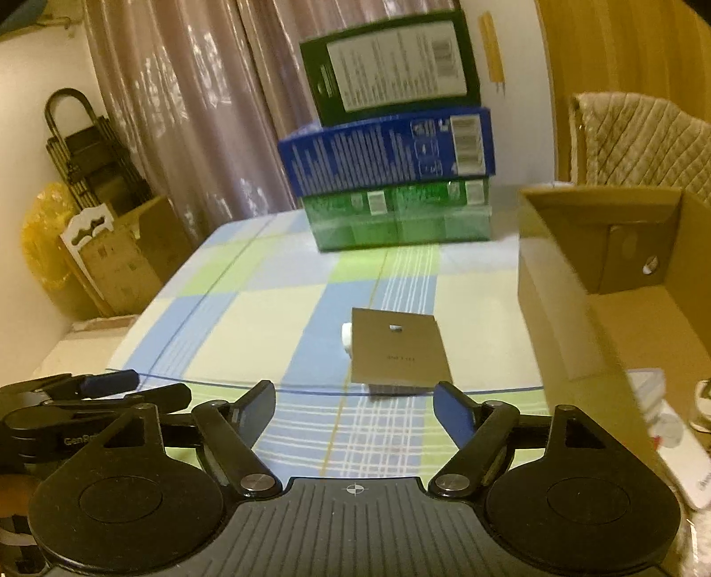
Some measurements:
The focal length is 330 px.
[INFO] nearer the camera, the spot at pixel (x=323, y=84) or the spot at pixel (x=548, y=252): the spot at pixel (x=548, y=252)
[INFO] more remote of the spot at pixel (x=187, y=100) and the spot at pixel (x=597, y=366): the spot at pixel (x=187, y=100)
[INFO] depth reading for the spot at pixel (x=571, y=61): 37.3 centimeters
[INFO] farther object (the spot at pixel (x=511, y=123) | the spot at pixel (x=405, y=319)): the spot at pixel (x=511, y=123)
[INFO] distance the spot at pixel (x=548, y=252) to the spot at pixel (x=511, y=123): 80.5 centimeters
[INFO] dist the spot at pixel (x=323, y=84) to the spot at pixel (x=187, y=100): 140.8 centimeters
